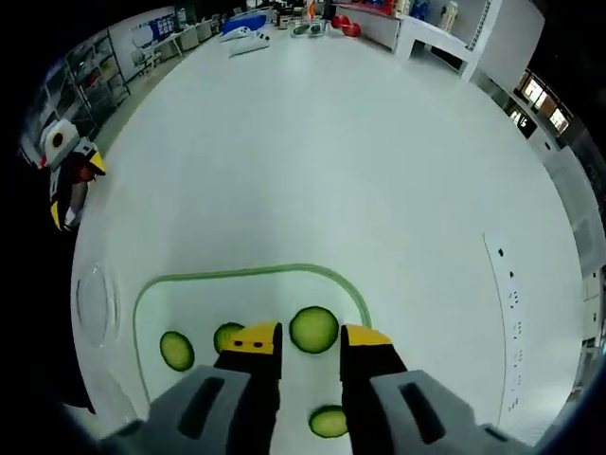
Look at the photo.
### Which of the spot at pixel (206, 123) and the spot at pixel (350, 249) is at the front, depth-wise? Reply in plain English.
Looks like the spot at pixel (350, 249).

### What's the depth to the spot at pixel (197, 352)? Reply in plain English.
That's 10.7 centimetres.

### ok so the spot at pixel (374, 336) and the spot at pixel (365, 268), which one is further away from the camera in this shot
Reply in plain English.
The more distant is the spot at pixel (365, 268).

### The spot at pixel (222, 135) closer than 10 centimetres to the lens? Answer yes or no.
No

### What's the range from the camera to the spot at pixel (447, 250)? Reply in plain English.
Somewhere near 15.6 centimetres.

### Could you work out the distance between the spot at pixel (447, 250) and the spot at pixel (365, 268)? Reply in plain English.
I'd say 8.6 centimetres.

